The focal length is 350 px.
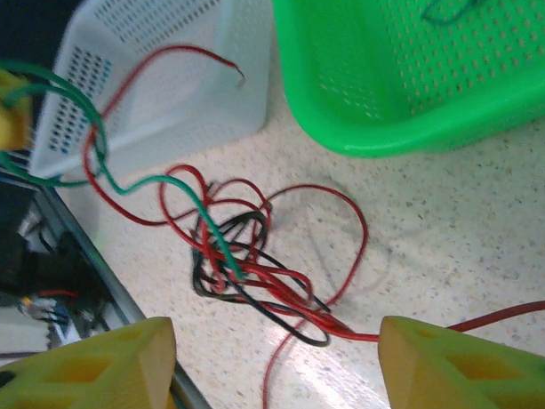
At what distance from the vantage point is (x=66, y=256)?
507 millimetres

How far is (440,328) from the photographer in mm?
81

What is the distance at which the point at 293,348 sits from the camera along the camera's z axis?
0.877ft

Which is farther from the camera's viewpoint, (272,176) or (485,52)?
(272,176)

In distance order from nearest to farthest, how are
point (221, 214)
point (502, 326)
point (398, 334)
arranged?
point (398, 334) < point (502, 326) < point (221, 214)

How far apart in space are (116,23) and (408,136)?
499mm

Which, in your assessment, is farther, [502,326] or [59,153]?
[59,153]

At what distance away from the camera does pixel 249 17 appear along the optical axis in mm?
309

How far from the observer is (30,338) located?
55.5cm

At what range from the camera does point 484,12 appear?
240 mm

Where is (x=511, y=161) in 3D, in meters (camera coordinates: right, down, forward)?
(0.146, -0.026, 0.211)

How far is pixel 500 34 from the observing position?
0.754 feet

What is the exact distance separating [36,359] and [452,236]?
222mm

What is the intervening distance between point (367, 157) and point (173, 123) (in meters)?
0.160

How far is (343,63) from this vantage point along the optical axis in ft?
0.801

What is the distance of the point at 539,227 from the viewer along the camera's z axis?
0.194 meters

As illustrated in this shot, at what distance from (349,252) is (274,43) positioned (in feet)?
0.810

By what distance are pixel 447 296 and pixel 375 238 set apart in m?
0.060

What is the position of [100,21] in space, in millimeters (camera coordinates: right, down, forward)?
(-247, -262, 493)

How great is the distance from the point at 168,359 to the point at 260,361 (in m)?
0.212

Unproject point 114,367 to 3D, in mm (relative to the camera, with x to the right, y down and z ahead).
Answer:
(-31, 31, 66)

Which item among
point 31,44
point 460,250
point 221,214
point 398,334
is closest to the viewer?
point 398,334

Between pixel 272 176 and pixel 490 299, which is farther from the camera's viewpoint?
pixel 272 176
